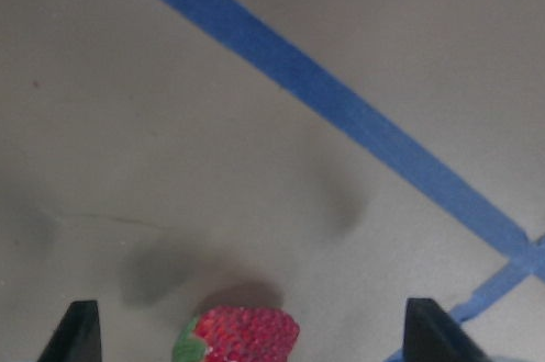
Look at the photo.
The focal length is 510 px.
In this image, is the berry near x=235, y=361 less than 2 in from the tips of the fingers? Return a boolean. True
